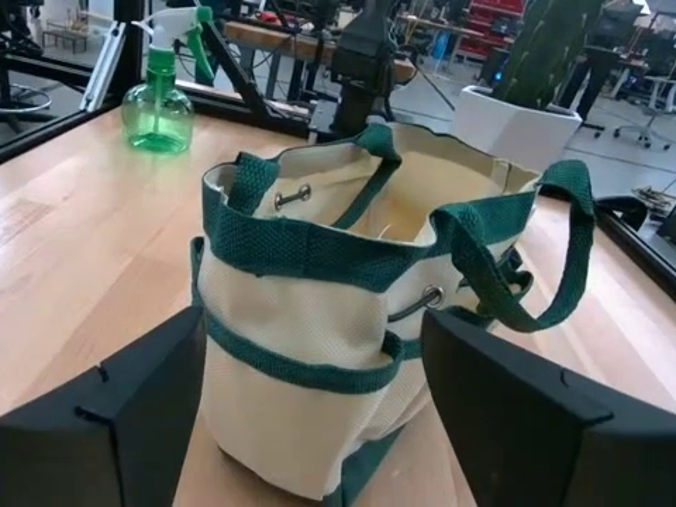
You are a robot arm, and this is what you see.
Query: Estimate how much forward motion is left before the fingertips draw even with the bag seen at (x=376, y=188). (Unit: inches) No need to be exact.
Result: 7 inches
Query: What's the fingertip-to-target distance if the target is the green handle strap seen at (x=257, y=169), in inches? No need to be exact.
Result: 4 inches
Query: I need to center on the bag. Shift left or right?
Result: right
